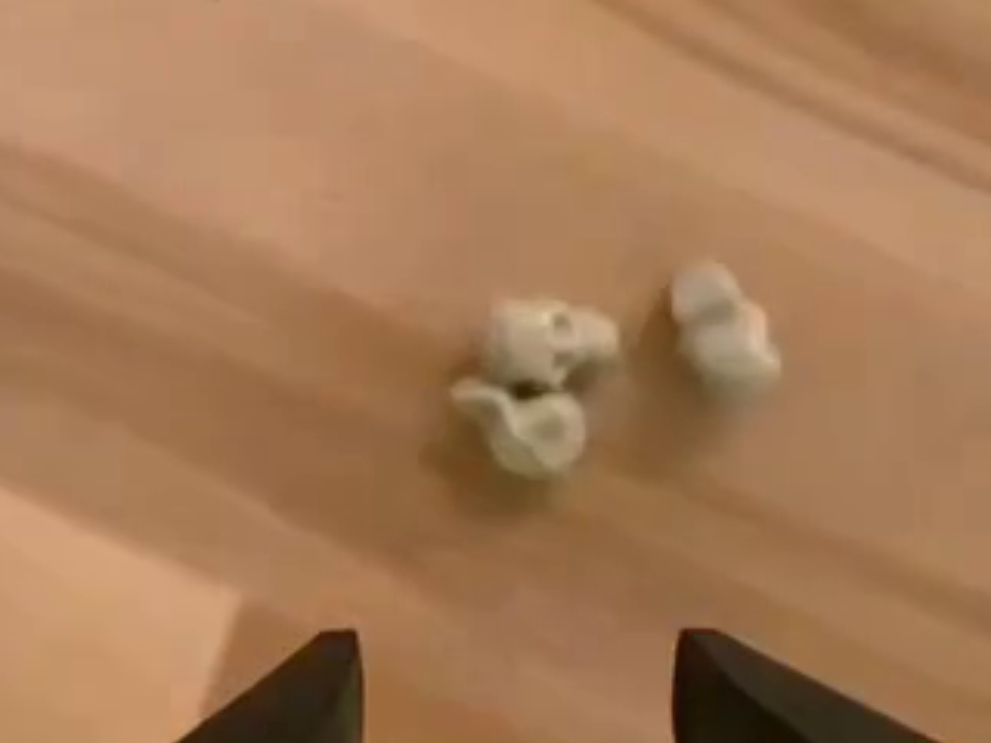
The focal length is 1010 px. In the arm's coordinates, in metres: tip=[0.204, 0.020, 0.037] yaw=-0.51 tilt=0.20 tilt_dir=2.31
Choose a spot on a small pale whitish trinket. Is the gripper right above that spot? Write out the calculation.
Small pale whitish trinket: at (531, 425)
Spot straight below the gripper: (564, 532)
Error right in the image ≈ -0.005 m
Error up in the image ≈ 0.017 m
Image right, in the arm's axes = (cos(yaw), sin(yaw)) = (cos(-0.51), sin(-0.51)) = (0.873, -0.488)
Image up, in the arm's axes = (-sin(yaw), cos(yaw)) = (0.488, 0.873)
Move = error right × image right + error up × image up = -0.005 × (0.873, -0.488) + 0.017 × (0.488, 0.873) = (0.004, 0.017) m
Goal = tip + move = (0.204, 0.020) + (0.004, 0.017) = (0.208, 0.037) m
Length of the move = √(0.004² + 0.017²) = 0.017 m
Lined up (within 0.02 m)? 0.017 < 0.02, so yes
